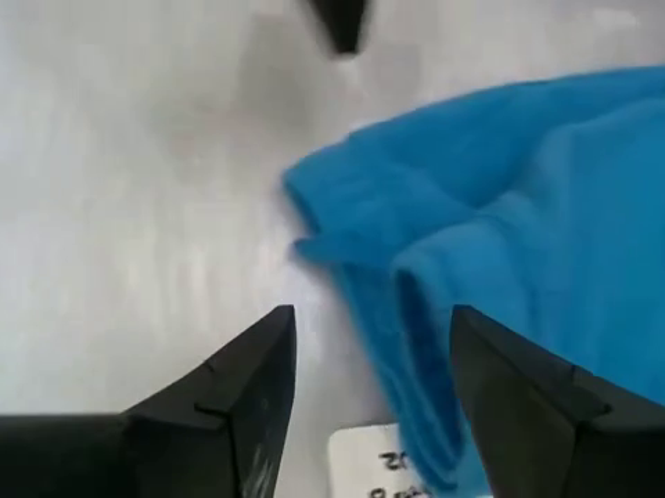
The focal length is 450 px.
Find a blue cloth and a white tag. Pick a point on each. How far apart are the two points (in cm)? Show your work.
Blue cloth: at (553, 202), depth ≈ 17.5 cm
White tag: at (371, 469), depth ≈ 16.3 cm
Gap in the image plane ≈ 12.3 cm
Depth gap = 17.5 − 16.3 = 1.2 cm
Total distance = √(gap in the image plane² + depth gap²) = √(12.3² + 1.2²) = 12.4 cm
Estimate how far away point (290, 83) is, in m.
0.202
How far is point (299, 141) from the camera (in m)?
0.194
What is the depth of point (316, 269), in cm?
18.1
